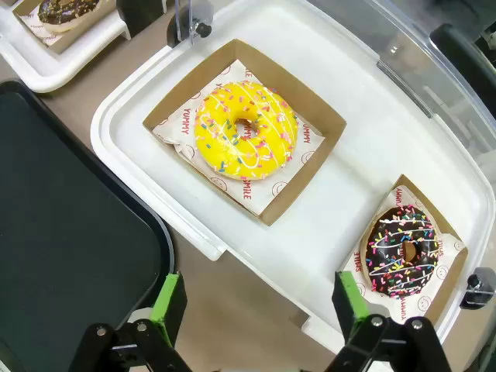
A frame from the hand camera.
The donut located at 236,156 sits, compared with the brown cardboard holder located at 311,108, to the left in the photo.
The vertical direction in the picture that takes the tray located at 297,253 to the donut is up.
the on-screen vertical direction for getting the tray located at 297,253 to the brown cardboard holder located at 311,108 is up
